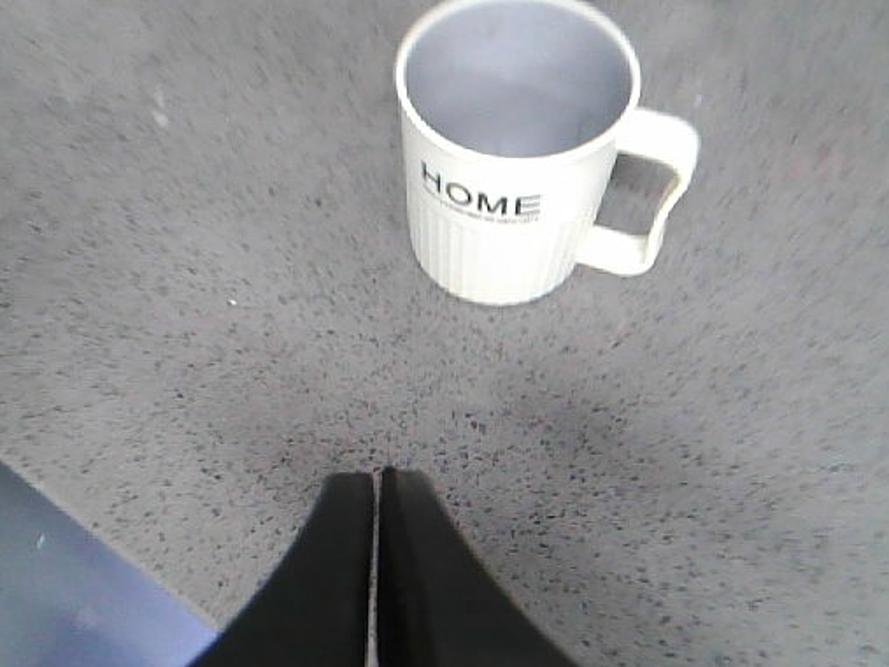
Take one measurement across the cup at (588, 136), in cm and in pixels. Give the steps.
True size ≈ 10.0 cm
Endpoints: (403, 154), (691, 127)
Size in pixels = sqrt((691 - 403)^2 + (154 - 127)^2) = 289 px
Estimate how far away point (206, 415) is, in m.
0.35
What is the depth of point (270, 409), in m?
0.35
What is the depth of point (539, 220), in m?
0.31
